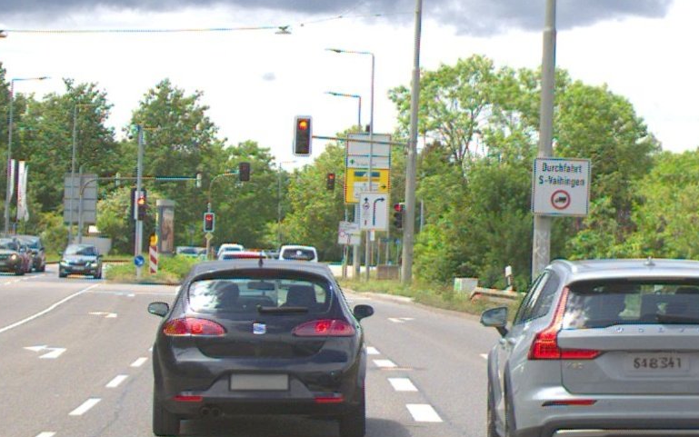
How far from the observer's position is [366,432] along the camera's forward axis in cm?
2620

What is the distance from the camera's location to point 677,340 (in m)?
19.0

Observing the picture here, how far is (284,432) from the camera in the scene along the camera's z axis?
85.3 ft

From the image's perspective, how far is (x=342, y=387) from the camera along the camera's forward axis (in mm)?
24040

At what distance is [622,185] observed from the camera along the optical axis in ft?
222

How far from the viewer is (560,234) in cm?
7255

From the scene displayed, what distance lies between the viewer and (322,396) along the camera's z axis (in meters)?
24.0

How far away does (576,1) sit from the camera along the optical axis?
68.1 metres
